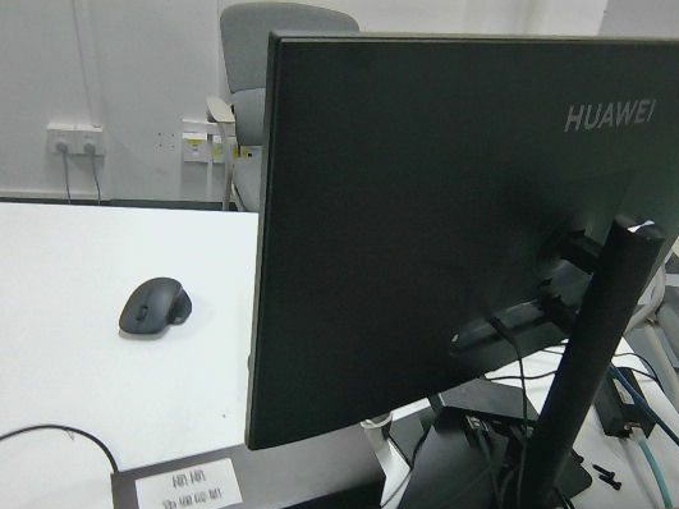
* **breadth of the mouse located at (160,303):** 9cm.
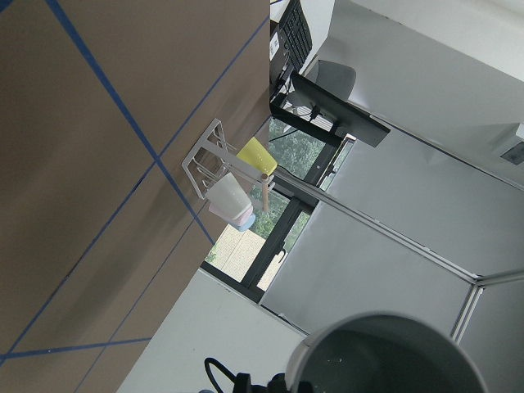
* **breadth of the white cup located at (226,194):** 8cm.
